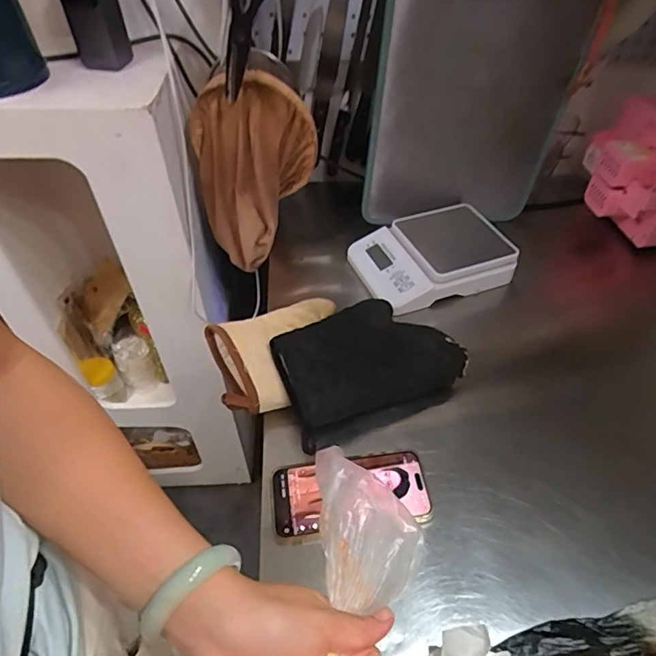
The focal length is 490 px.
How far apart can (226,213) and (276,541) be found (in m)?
0.533

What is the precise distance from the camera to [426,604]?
429mm

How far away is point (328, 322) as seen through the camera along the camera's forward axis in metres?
0.595

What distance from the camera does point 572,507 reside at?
1004 mm

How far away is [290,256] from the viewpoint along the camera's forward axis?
1088 millimetres

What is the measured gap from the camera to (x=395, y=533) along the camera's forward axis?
33.4 centimetres

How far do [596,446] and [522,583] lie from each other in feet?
2.107

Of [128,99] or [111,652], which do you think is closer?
[111,652]

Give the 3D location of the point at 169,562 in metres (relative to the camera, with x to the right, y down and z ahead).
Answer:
(-0.090, 0.134, 0.278)

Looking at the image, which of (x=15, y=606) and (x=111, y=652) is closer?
(x=15, y=606)

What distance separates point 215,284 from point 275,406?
0.502 metres

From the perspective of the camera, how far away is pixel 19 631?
25.4 cm

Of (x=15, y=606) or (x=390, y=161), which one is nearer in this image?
(x=15, y=606)

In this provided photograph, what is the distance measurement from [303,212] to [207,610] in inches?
34.16

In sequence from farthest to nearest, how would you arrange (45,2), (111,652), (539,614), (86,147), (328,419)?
(45,2), (86,147), (328,419), (539,614), (111,652)

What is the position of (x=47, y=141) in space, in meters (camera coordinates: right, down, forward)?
(-0.361, -0.240, 0.668)

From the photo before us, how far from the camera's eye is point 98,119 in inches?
25.59

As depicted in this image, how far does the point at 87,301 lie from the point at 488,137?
842 mm

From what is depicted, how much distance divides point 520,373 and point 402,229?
1.569ft

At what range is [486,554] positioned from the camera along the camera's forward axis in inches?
18.19

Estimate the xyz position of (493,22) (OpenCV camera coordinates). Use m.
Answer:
(0.201, -0.369, 0.607)

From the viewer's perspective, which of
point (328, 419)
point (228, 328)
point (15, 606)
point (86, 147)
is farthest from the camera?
point (86, 147)

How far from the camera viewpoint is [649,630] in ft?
1.309
